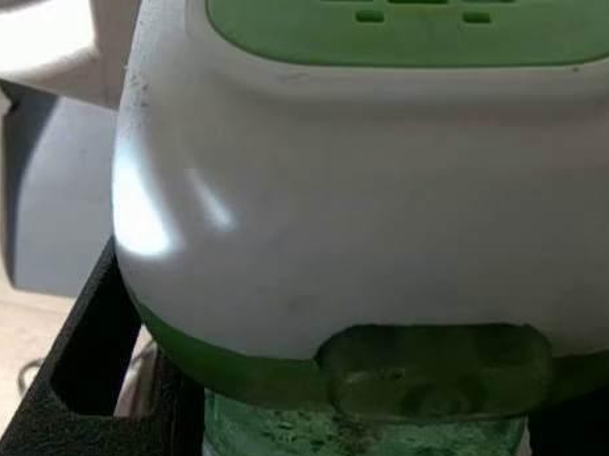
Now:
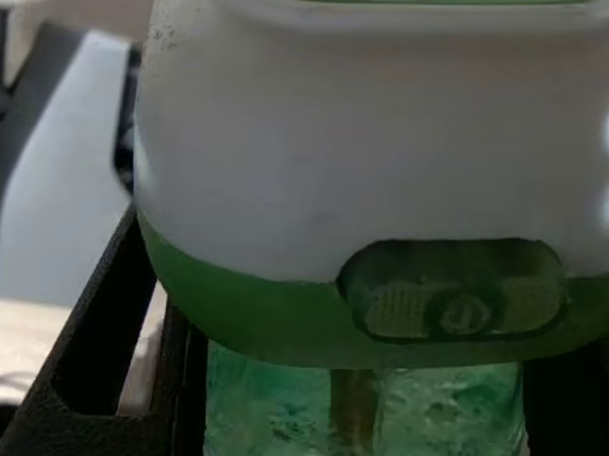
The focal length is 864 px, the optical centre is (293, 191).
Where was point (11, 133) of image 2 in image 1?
[25, 123]
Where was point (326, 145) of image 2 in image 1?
moved
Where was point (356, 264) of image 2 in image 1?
on the gripper
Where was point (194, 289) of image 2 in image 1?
on the gripper
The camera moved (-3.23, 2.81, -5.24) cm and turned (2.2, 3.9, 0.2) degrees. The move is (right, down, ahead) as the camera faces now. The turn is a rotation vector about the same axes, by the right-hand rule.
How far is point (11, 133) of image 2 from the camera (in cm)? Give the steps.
In image 1: (25, 123)
Lens distortion: small
With the camera's turn undone = (25, 123) rotated by (-2.2, -3.9, -0.2) degrees = (-40, 156)
Shift in x = -40 - 11 = -51 px
Pixels from centre = -40 - 293 = -333 px
Depth = (focal length × move right - pixels from centre × move ahead) / shift = (864 × (-3.23) - (-333) × (-5.24)) / (-51) = (-2790.72 - 1744.92) / (-51) = -4535.64 / (-51) = 88.9 cm
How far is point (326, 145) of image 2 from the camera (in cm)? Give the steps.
In image 1: it moved, so can't triangulate
Depth by eye ≈ 7.1 cm
